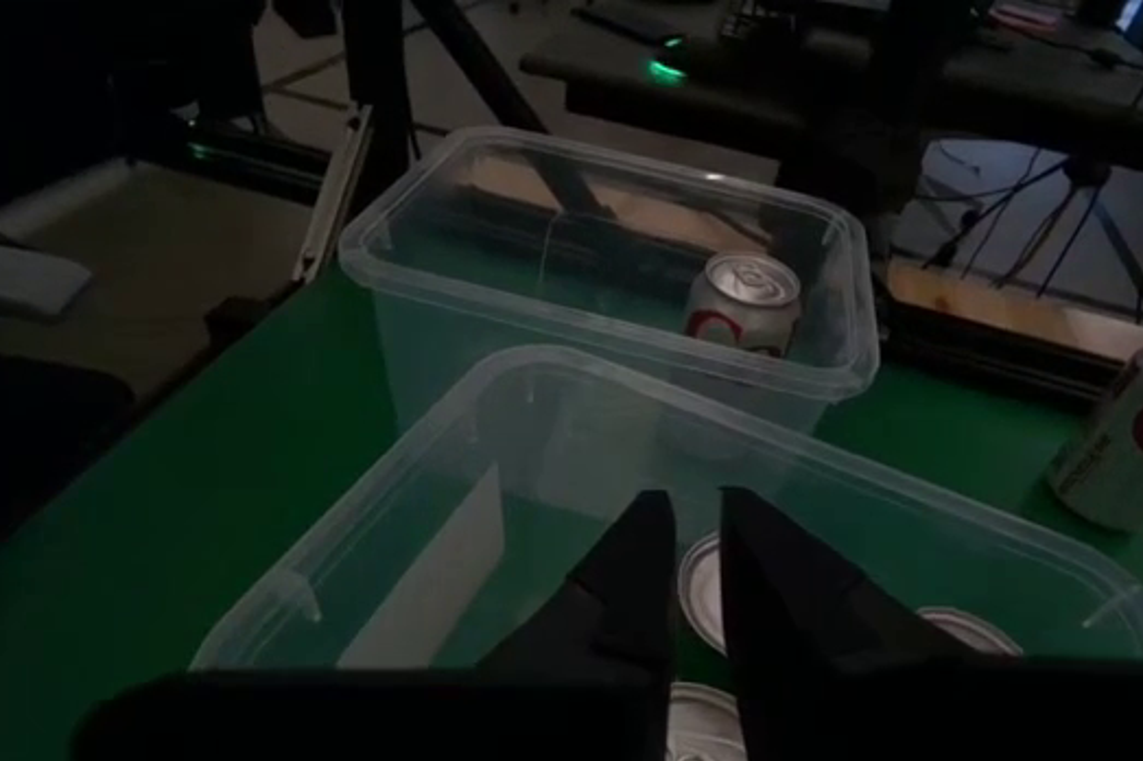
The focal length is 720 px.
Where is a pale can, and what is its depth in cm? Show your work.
Position in the image: (746, 287)
Edges: (691, 287), (800, 313)
Size in pixels = sqrt((800 - 691)^2 + (313 - 287)^2) = 112 px
True size: about 6.2 cm
Distance = focal length * true size / size in pixels = 720 * 6.2 / 112 = 39.9 cm
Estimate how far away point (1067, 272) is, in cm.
270.4
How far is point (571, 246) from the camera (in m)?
0.507
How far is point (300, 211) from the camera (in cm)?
69.8
